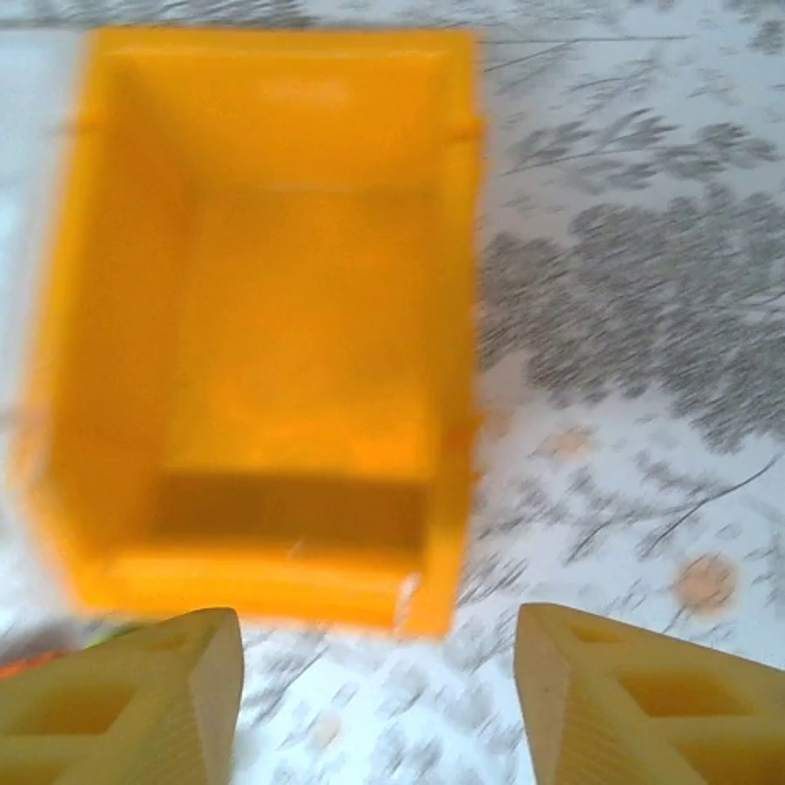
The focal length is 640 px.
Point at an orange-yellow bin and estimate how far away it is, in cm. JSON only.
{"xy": [285, 327], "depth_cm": 25.1}
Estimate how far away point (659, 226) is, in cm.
25.3
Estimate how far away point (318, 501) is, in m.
0.236
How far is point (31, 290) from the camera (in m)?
0.178
